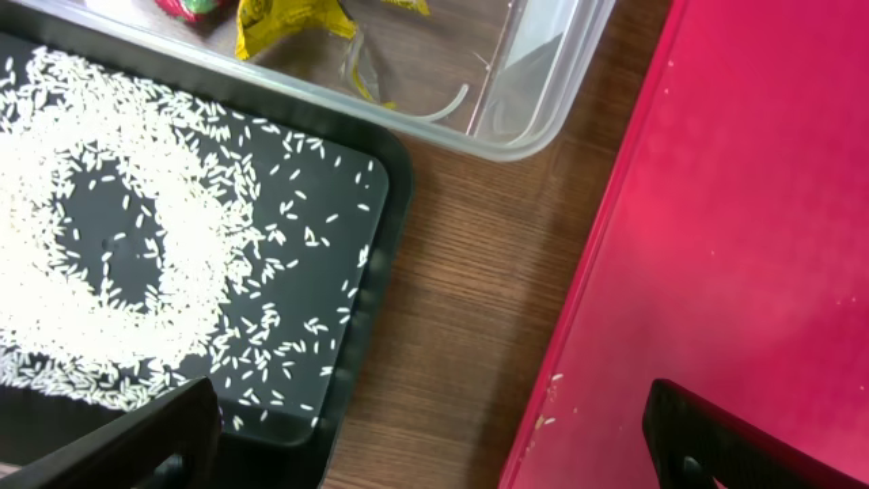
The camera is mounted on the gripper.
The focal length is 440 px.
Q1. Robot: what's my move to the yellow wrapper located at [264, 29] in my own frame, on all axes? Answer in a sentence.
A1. It needs 7 centimeters to the left, 7 centimeters up and 13 centimeters forward.

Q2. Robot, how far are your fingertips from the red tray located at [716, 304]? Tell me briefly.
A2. 24 centimeters in a straight line.

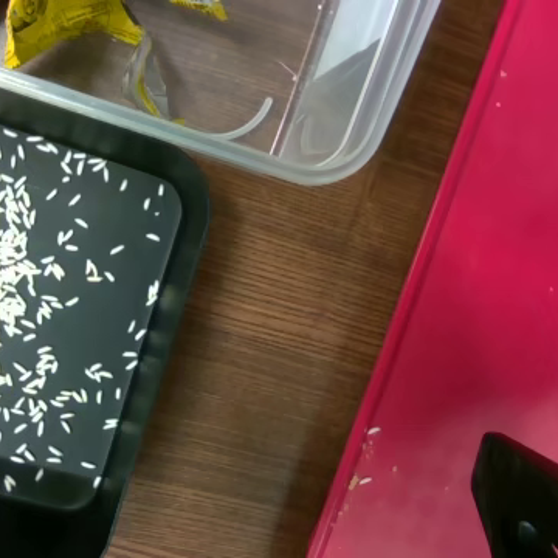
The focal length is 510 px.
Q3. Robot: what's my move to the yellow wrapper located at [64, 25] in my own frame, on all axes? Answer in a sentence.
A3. It needs 6 centimeters to the left, 8 centimeters up and 14 centimeters forward.

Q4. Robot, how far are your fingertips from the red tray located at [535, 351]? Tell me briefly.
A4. 23 centimeters in a straight line.

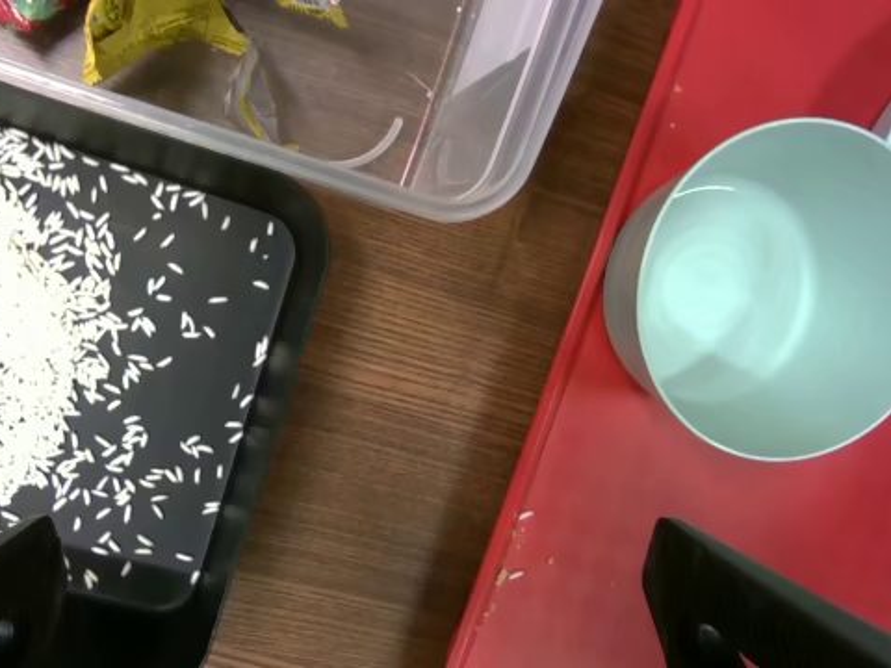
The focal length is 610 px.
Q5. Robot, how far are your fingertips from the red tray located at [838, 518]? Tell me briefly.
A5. 29 centimeters in a straight line.

